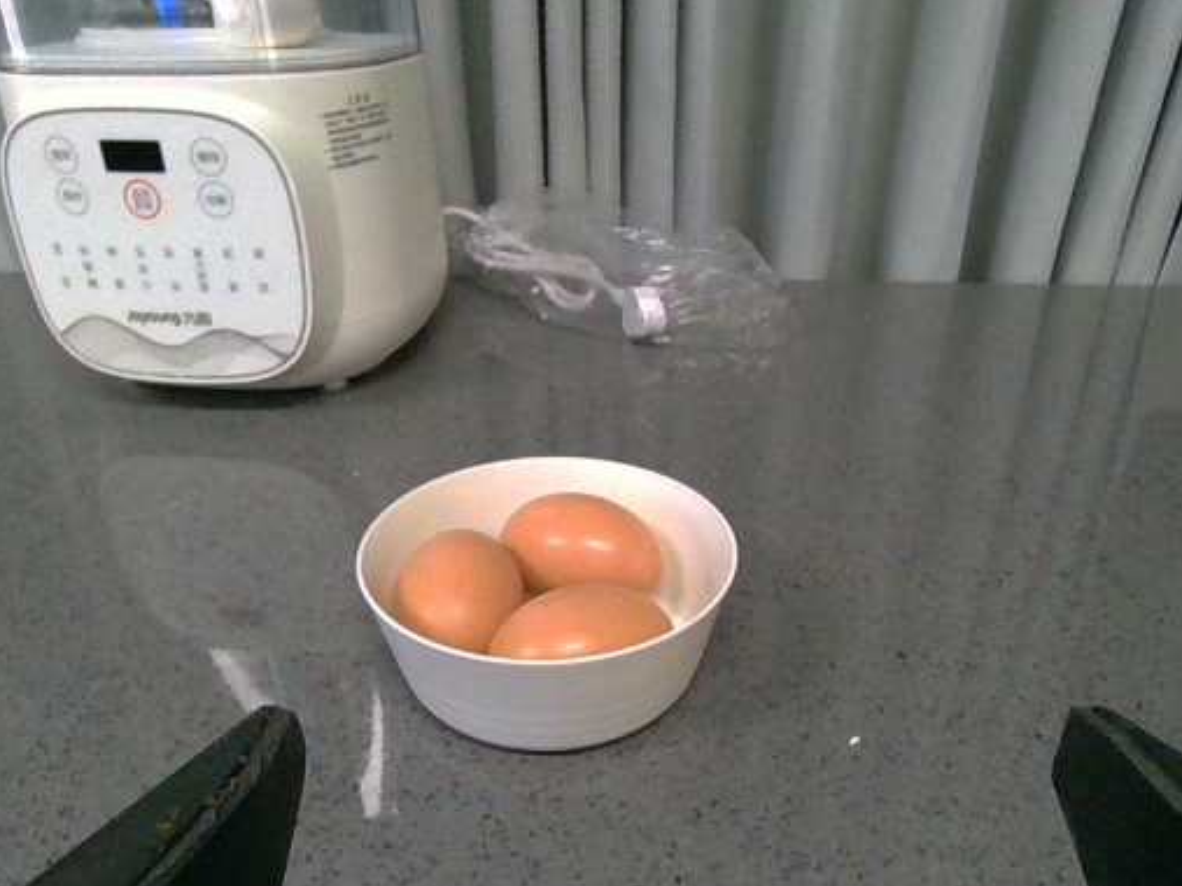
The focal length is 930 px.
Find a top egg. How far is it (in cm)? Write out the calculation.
Pixel: (567, 537)
Opposite edges: (507, 544), (656, 540)
Apparent size = √((656 - 507)² + (544 - 540)²) = 149 px
Physical size ≈ 5.0 cm
Distance from the camera = focal length · physical size / apparent size = 930 · 5.0 / 149 = 31.2 cm
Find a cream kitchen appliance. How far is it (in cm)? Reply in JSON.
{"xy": [220, 145], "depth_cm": 41.8}
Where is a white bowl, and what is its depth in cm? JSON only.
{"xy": [588, 700], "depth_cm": 25.6}
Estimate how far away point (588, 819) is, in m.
0.26
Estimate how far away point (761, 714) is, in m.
0.29
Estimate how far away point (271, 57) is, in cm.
42.4
